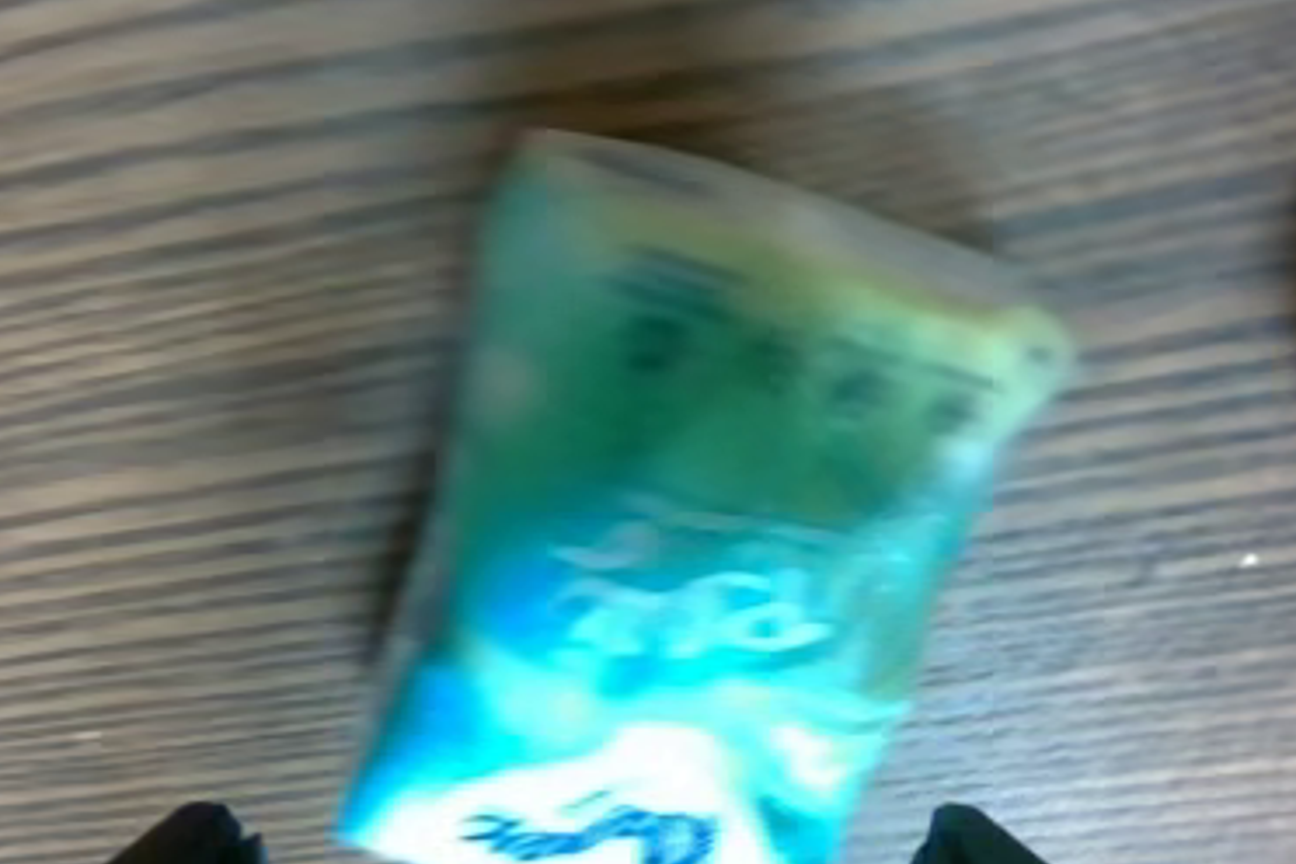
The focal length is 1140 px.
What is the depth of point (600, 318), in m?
0.099
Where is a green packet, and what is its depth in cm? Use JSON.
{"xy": [761, 371], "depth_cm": 9.7}
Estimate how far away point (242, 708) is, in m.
0.145
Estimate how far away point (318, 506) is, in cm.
13.2
